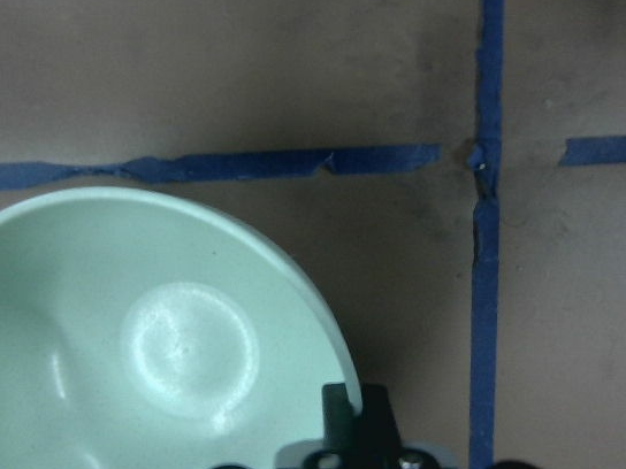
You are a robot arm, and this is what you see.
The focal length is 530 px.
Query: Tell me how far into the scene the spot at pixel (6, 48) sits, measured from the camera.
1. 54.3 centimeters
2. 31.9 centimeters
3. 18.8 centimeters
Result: 3
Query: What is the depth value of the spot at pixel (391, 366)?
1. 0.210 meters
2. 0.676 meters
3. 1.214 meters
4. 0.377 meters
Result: 1
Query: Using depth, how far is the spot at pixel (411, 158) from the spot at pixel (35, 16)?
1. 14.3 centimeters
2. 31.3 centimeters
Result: 1
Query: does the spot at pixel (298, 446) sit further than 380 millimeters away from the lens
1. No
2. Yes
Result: 1
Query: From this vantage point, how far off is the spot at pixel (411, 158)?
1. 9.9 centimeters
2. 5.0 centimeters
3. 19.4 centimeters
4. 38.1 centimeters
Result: 3
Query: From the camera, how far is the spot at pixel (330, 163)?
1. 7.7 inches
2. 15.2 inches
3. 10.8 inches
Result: 1
